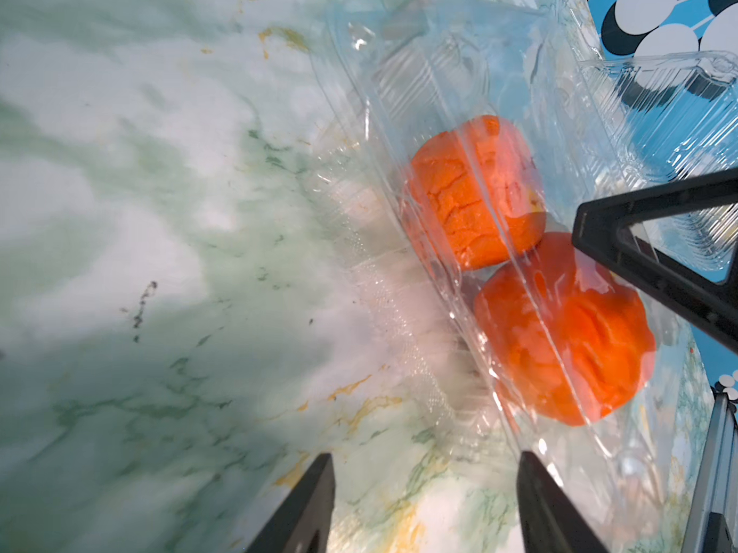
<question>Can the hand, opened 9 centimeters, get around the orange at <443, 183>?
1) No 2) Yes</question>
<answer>2</answer>
